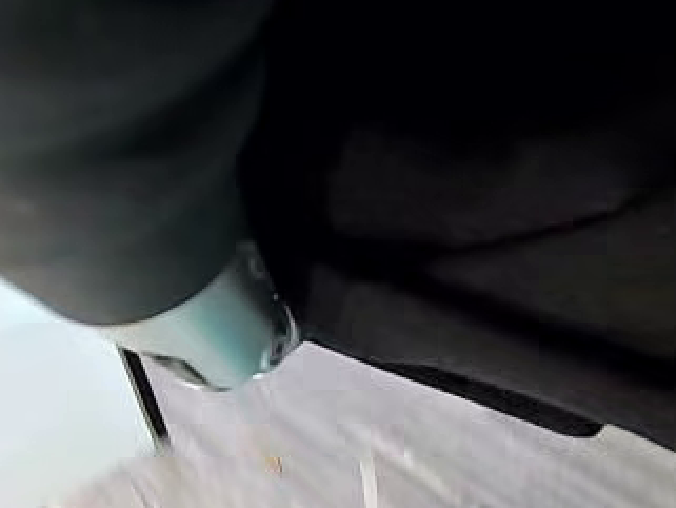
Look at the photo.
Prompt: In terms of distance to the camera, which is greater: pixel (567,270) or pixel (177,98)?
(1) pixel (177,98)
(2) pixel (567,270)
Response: 2

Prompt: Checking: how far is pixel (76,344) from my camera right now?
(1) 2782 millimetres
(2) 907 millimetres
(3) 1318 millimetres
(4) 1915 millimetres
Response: 4

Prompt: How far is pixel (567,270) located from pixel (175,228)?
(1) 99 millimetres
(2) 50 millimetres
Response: 2

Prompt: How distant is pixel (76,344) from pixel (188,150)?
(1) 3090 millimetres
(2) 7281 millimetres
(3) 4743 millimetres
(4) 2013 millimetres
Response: 4

